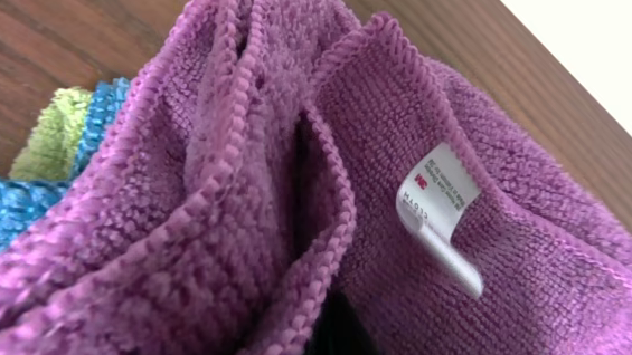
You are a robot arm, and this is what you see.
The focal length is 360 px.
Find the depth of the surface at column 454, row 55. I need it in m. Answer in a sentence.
The camera is separated from the surface at column 454, row 55 by 0.181 m.
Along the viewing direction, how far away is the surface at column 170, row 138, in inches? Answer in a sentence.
The distance between the lens and the surface at column 170, row 138 is 2.7 in.
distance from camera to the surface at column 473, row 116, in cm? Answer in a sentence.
The surface at column 473, row 116 lies at roughly 10.3 cm from the camera.
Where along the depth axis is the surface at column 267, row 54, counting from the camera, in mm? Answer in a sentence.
The surface at column 267, row 54 has a depth from the camera of 69 mm.
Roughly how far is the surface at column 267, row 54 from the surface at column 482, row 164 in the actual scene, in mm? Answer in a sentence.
The straight-line distance between the surface at column 267, row 54 and the surface at column 482, row 164 is 65 mm.
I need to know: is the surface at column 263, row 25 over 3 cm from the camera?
yes
